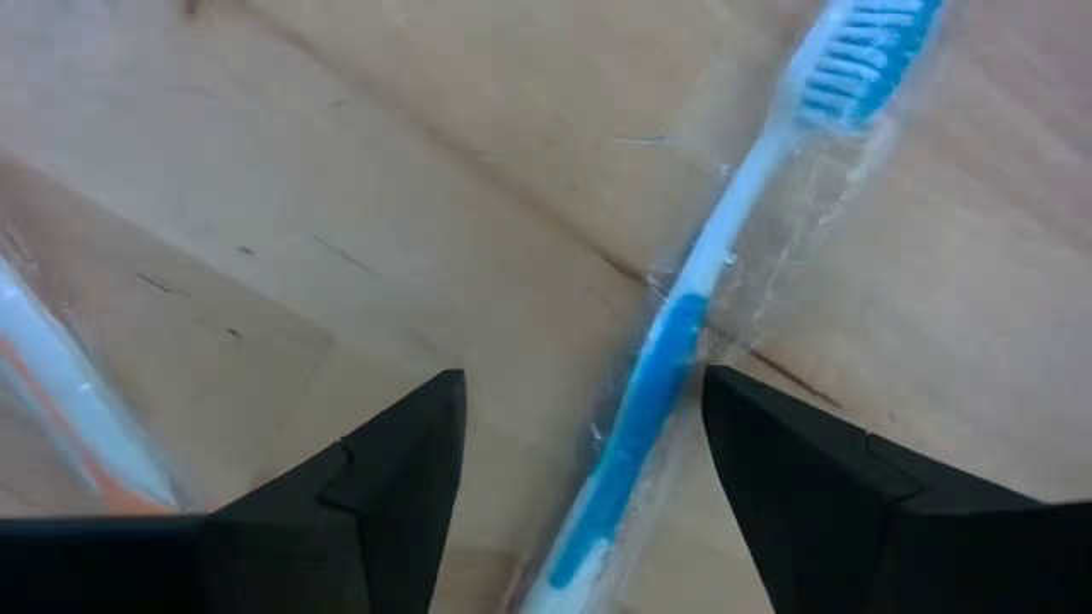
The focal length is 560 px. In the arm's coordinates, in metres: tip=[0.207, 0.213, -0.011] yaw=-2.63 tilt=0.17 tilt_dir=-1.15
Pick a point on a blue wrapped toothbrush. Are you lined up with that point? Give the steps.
Blue wrapped toothbrush: pixel (683, 333)
Where the gripper would land: (596, 396)
Gap right in the image ≈ 0.016 m
Gap up in the image ≈ 0.014 m
Image right, in the arm's axes = (cos(yaw), sin(yaw)) = (cos(-2.63), sin(-2.63)) = (-0.872, -0.490)
Image up, in the arm's axes = (-sin(yaw), cos(yaw)) = (0.490, -0.872)
Move = gap right × image right + gap up × image up = 0.016 × (-0.872, -0.490) + 0.014 × (0.490, -0.872) = (-0.007, -0.020) m
Goal = tip + move = (0.207, 0.213) + (-0.007, -0.020) = (0.200, 0.193) m
Distance to move = √((-0.007)² + (-0.020)²) = 0.021 m
Lined up (within 0.02 m)? 0.021 ≥ 0.02, so no
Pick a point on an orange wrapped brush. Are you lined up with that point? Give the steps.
Orange wrapped brush: pixel (69, 410)
Where the gripper would land: (596, 396)
Gap right in the image ≈ -0.099 m
Gap up in the image ≈ -0.001 m
Image right, in the arm's axes = (cos(yaw), sin(yaw)) = (cos(-2.63), sin(-2.63)) = (-0.872, -0.490)
Image up, in the arm's axes = (-sin(yaw), cos(yaw)) = (0.490, -0.872)
Move = gap right × image right + gap up × image up = -0.099 × (-0.872, -0.490) + (-0.001) × (0.490, -0.872) = (0.086, 0.049) m
Goal = tip + move = (0.207, 0.213) + (0.086, 0.049) = (0.293, 0.262) m
Distance to move = √(0.086² + 0.049²) = 0.099 m
Lined up (within 0.02 m)? 0.099 ≥ 0.02, so no
